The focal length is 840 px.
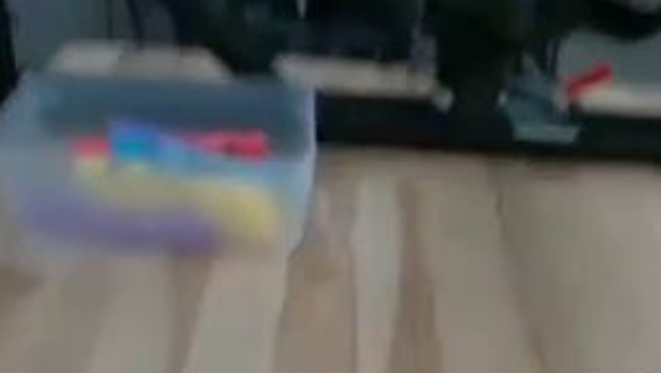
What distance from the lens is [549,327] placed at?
1.506 ft

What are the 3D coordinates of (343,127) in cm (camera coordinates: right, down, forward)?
(1.1, -4.3, 65.0)

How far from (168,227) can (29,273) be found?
3.16 inches

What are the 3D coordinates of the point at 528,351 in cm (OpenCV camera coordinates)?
(10.7, 8.8, 43.9)

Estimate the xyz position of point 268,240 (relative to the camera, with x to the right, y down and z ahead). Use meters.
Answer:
(-0.036, 0.033, 0.507)

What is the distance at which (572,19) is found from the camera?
354 mm

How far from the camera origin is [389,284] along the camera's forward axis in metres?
0.49

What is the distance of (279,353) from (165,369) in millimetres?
57

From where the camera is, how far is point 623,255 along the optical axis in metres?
0.53

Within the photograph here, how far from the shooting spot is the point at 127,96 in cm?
59.5

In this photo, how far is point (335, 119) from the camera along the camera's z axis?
65.2 centimetres

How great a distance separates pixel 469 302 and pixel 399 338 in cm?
5.6

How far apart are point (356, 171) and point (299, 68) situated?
19.4cm

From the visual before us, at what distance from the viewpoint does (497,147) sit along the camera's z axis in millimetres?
652

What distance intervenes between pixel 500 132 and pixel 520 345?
24.2cm

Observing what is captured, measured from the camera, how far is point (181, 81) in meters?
0.60

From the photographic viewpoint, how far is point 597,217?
0.58 m

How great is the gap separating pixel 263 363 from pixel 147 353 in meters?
0.06
